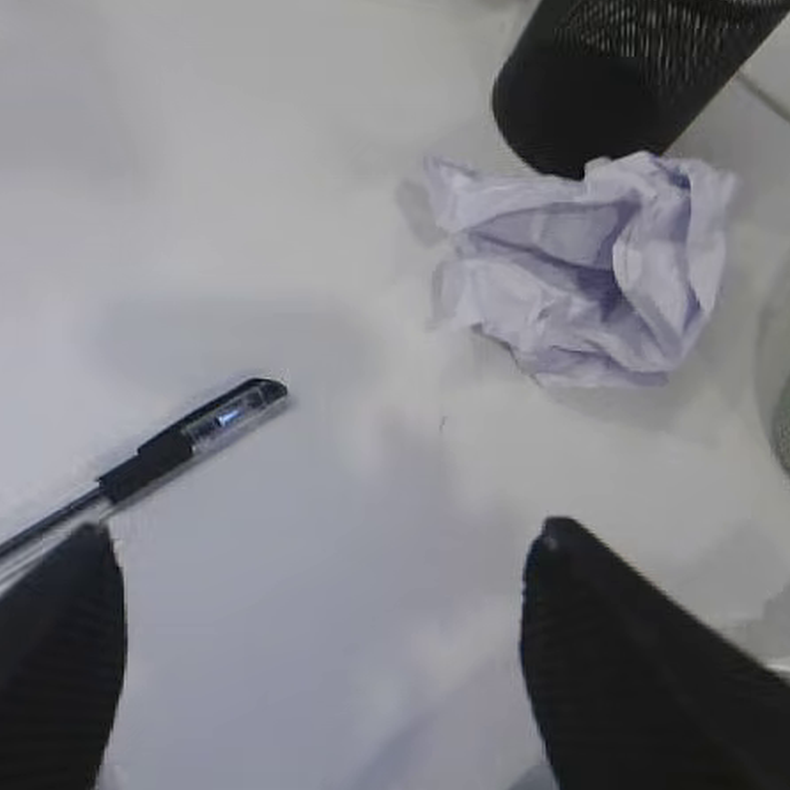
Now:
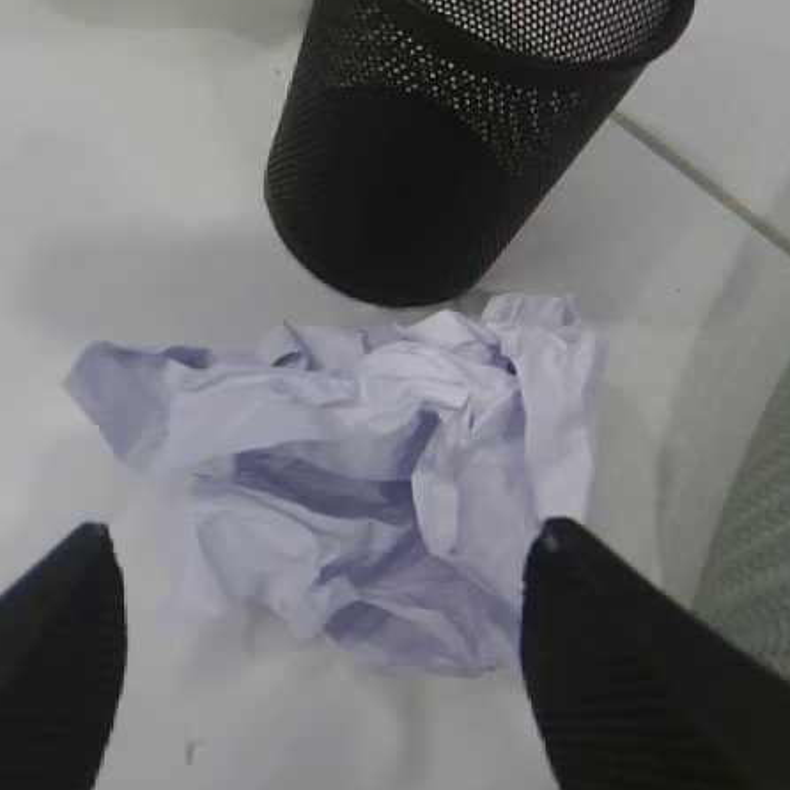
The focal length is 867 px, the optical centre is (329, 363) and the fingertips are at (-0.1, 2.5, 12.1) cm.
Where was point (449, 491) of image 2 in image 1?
[637, 254]
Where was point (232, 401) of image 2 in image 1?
[497, 197]
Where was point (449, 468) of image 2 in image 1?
[639, 240]
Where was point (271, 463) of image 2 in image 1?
[516, 245]
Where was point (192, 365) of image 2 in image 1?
[471, 177]
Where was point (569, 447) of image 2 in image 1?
[713, 241]
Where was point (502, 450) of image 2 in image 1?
[668, 244]
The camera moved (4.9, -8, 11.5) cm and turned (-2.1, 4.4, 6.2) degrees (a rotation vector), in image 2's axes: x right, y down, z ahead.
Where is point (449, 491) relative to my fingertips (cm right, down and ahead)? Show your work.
Match in image 1: (637, 254)
Lens distortion: small
Without the rotation = (637, 254) rotated by (2.1, -4.4, -6.2) degrees = (551, 196)
Disparity in y = 196 - 491 = -295 px
Pixels from centre = 196 - 363 = -167 px
Depth = (focal length · move down - pixels from centre · move ahead) / disparity = (867 · (-8) - (-167) · 11.5) / (-295) = (-6936 - (-1920.5)) / (-295) = -5015.5 / (-295) = 17.0 cm
Right of the camera = (x - centre x) · depth / focal length = (449 - 329) · 17.0 / 867 = 2.4 cm
Down from the camera = (y - centre y) · depth / focal length = (491 - 363) · 17.0 / 867 = 2.5 cm
From the fingertips = (right, down, depth) - fingertips = (2.4, 2.5, 17.0) - (-0.1, 2.5, 12.1) = (2.5, 0.0, 4.9) cm
Between the fingers? no
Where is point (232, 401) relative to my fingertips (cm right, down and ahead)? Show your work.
Match in image 1: (497, 197)
Lens distortion: small
Without the rotation = (497, 197) rotated by (2.1, -4.4, -6.2) degrees = (410, 152)
Disparity in y = 152 - 401 = -249 px
Pixels from centre = 152 - 363 = -211 px
Depth = (focal length · move down - pixels from centre · move ahead) / disparity = (867 · (-8) - (-211) · 11.5) / (-249) = (-6936 - (-2426.5)) / (-249) = -4509.5 / (-249) = 18.1 cm
Right of the camera = (x - centre x) · depth / focal length = (232 - 329) · 18.1 / 867 = -2.0 cm
Down from the camera = (y - centre y) · depth / focal length = (401 - 363) · 18.1 / 867 = 0.8 cm
From the fingertips = (right, down, depth) - fingertips = (-2.0, 0.8, 18.1) - (-0.1, 2.5, 12.1) = (-1.9, -1.7, 6.0) cm
Between the fingers? no
